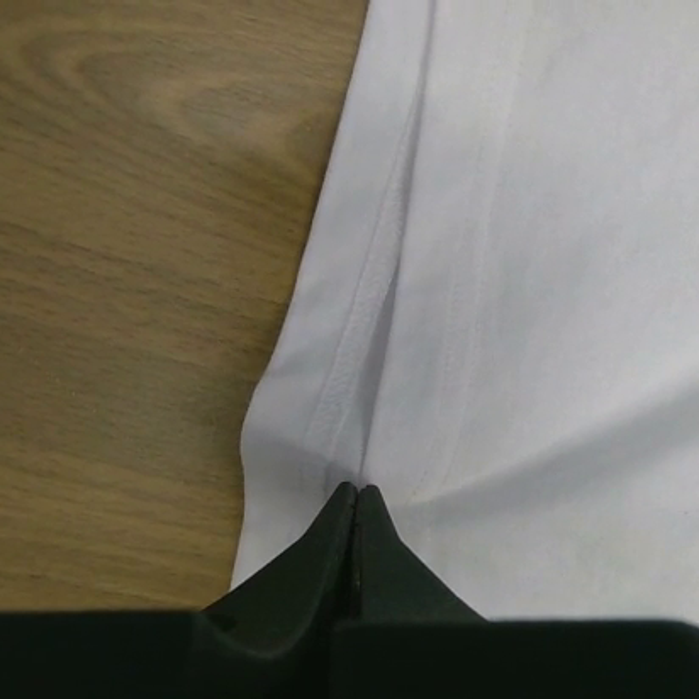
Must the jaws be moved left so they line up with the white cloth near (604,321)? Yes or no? No.
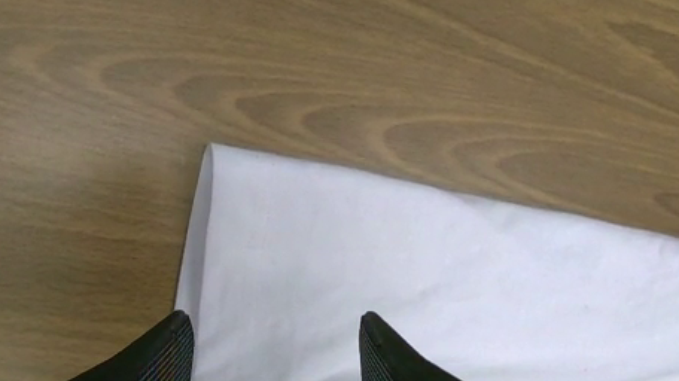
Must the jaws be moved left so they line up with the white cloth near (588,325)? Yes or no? No.
